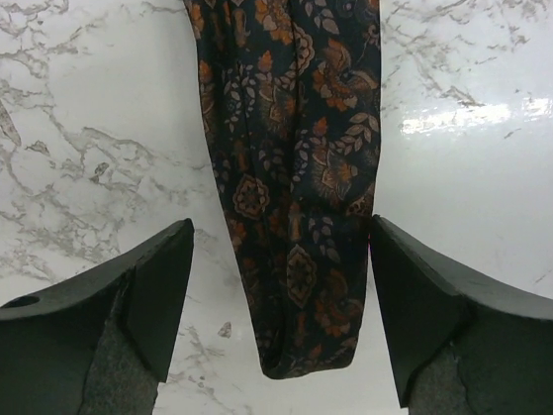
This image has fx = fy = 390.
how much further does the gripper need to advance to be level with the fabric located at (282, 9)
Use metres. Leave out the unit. 0.058
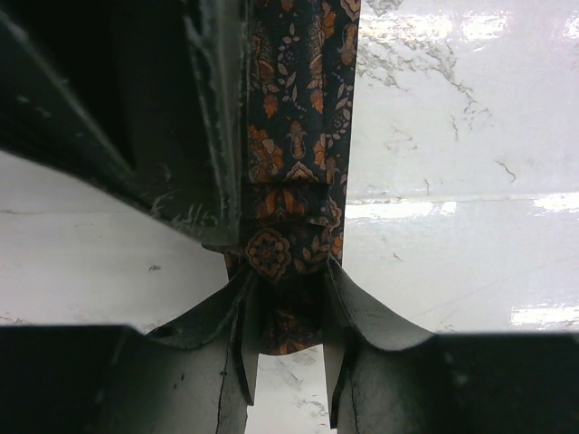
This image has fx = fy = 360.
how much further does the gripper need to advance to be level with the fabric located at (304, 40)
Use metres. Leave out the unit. 0.047
